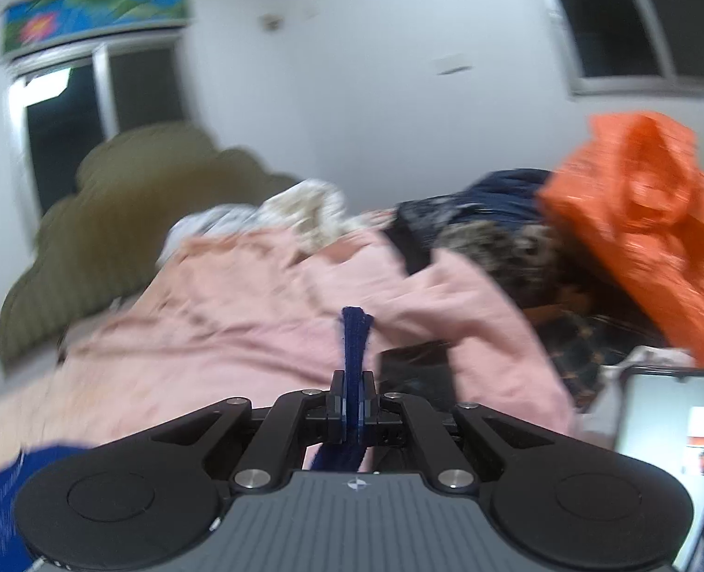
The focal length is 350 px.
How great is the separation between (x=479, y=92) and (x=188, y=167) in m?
1.52

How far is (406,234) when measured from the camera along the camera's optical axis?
601 millimetres

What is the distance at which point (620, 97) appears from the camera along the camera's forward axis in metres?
0.95

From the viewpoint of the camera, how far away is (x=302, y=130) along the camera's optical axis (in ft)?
7.16

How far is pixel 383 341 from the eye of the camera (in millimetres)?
320

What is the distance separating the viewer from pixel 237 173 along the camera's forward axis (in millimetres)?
1861

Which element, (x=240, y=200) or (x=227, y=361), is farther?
(x=240, y=200)

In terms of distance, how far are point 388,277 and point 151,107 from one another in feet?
5.90

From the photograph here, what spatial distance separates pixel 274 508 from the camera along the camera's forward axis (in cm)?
4.7

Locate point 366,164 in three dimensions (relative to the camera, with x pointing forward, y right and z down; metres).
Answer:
(1.954, 0.083, -0.721)

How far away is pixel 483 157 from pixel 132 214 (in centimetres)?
172.7

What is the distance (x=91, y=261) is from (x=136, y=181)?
445 millimetres

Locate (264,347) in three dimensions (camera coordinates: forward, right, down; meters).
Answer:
(0.397, -0.105, 0.072)

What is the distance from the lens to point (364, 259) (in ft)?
1.57

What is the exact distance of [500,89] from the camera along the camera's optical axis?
51.24 inches

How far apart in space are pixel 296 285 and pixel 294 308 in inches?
2.40

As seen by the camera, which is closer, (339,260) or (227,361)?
(227,361)

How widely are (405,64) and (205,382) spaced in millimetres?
1787

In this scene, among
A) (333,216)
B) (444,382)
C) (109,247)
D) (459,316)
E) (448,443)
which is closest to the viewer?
(448,443)

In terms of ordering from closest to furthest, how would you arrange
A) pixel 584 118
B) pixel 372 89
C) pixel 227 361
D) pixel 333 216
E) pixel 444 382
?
pixel 444 382, pixel 227 361, pixel 333 216, pixel 584 118, pixel 372 89

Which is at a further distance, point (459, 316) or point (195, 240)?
point (195, 240)

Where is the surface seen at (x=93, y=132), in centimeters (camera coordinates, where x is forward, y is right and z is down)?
(123.3, -129.9, -77.7)

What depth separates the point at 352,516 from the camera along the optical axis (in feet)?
0.15
